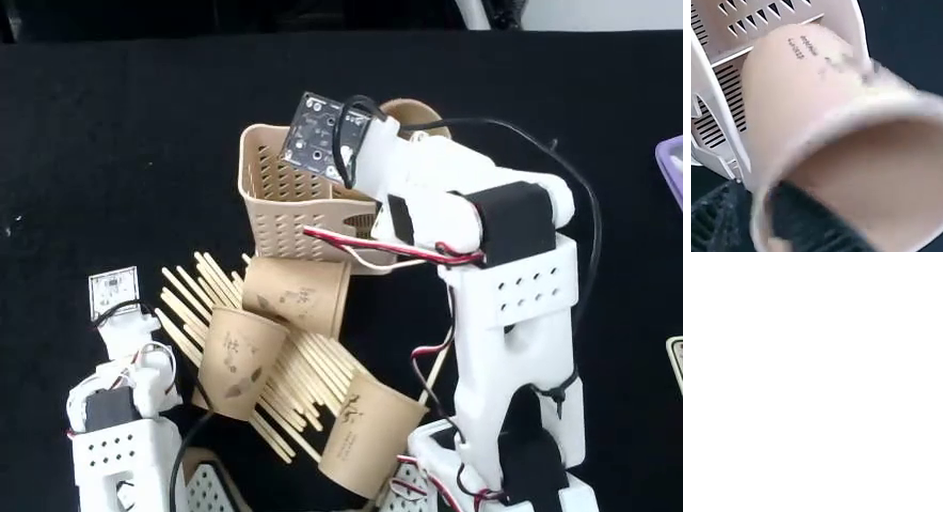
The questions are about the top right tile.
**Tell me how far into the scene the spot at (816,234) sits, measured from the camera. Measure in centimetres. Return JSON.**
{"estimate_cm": 10.6}

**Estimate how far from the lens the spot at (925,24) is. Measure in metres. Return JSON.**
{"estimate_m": 0.431}

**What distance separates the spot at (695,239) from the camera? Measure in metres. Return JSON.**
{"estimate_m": 0.101}

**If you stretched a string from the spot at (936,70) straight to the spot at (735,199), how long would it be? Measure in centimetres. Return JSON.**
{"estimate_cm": 36.4}

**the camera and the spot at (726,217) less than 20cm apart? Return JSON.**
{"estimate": true}

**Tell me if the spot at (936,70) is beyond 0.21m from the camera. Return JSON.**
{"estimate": true}

